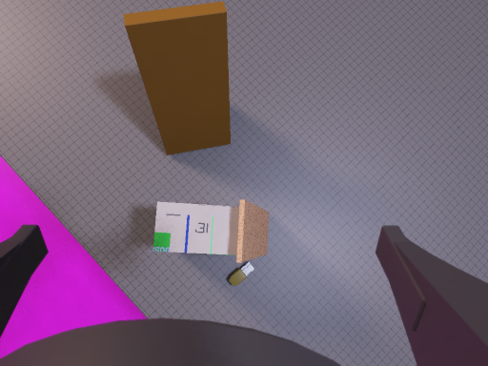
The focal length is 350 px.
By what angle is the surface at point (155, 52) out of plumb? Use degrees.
21 degrees
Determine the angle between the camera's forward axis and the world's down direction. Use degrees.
10 degrees
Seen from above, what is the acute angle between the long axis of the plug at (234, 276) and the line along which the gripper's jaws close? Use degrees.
40 degrees
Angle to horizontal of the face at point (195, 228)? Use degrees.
0 degrees
